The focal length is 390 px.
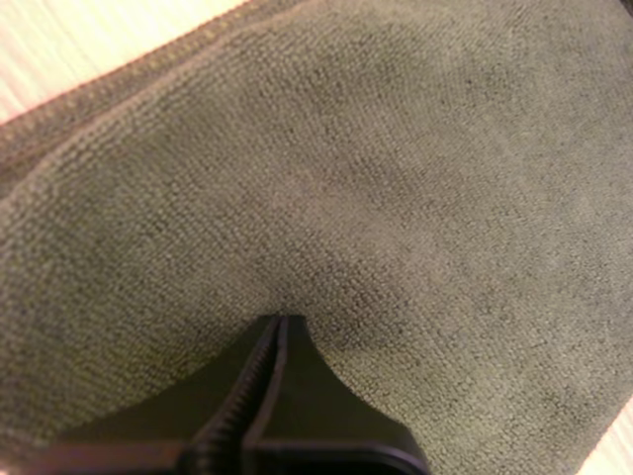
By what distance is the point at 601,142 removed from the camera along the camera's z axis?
0.184m

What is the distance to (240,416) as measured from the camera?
3.12 inches

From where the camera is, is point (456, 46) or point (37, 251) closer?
point (37, 251)

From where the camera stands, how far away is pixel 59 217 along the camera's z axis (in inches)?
4.30

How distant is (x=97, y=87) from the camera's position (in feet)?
0.396

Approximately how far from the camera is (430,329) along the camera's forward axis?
0.503ft

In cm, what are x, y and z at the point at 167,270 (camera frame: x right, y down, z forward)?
(-4.9, 1.1, 12.1)

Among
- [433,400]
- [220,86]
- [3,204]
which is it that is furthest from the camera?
[433,400]

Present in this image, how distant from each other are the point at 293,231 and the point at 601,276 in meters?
0.155

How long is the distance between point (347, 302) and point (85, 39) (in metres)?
0.115

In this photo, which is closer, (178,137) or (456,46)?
(178,137)

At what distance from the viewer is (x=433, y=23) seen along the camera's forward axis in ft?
0.503

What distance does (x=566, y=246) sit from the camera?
7.03 inches

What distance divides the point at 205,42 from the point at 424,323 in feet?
0.414

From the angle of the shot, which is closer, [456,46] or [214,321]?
[214,321]

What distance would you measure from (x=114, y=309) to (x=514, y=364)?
0.159m

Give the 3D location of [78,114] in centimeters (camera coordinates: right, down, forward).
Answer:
(-7.6, -3.7, 11.8)

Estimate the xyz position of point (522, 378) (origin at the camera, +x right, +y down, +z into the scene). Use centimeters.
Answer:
(8.8, 6.3, 16.7)

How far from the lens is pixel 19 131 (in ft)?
0.373

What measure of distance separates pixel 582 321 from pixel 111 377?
197mm

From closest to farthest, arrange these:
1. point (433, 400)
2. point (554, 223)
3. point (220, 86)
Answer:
point (220, 86) < point (433, 400) < point (554, 223)

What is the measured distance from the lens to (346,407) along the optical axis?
75 mm

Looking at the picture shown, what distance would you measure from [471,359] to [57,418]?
14.7cm
